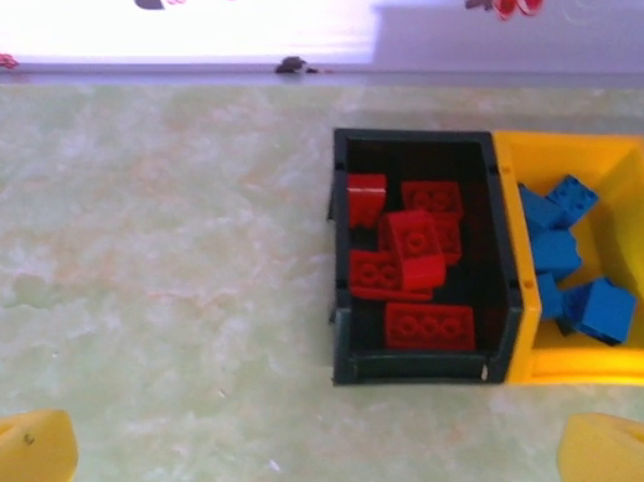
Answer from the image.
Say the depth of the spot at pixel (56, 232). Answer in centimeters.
39.9
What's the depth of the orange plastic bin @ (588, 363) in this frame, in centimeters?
33.7
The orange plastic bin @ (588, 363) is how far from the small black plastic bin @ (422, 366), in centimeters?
11.6
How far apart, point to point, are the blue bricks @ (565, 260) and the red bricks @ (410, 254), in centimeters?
12.2
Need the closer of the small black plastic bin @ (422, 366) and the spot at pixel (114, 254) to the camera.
small black plastic bin @ (422, 366)
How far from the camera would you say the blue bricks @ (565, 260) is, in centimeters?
37.7
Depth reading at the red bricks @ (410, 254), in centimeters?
36.3
